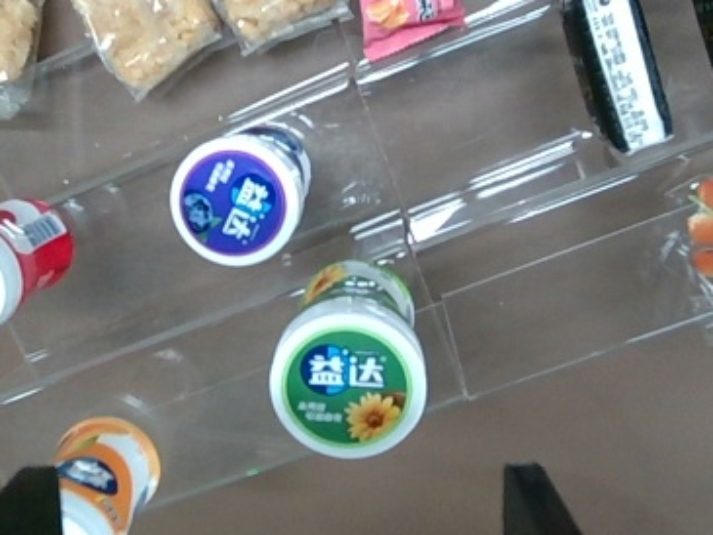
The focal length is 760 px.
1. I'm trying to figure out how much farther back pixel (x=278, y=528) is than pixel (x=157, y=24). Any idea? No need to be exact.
0.13 m.
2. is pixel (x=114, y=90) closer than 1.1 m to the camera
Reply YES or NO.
YES.
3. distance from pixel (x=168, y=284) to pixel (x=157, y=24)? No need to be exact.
0.17 m.
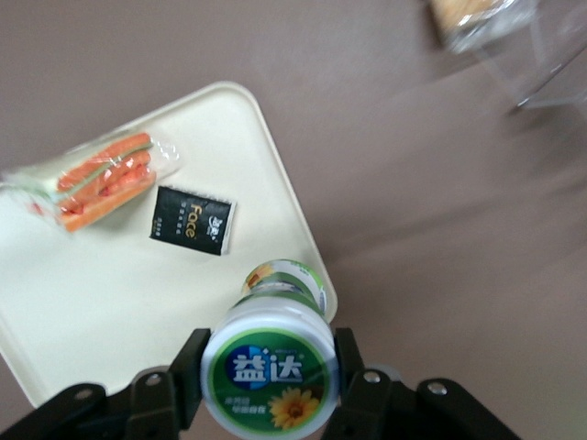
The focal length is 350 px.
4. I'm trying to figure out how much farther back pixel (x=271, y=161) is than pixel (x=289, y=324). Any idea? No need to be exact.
0.22 m.
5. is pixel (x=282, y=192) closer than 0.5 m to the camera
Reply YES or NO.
YES.
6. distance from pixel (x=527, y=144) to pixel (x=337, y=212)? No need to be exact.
0.19 m.
